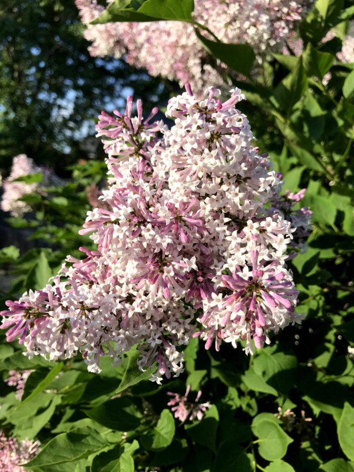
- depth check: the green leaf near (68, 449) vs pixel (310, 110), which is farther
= pixel (310, 110)
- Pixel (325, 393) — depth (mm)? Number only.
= 339
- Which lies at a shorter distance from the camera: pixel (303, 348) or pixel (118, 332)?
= pixel (118, 332)
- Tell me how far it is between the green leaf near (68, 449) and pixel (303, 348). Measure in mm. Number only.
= 183
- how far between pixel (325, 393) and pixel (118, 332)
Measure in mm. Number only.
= 144
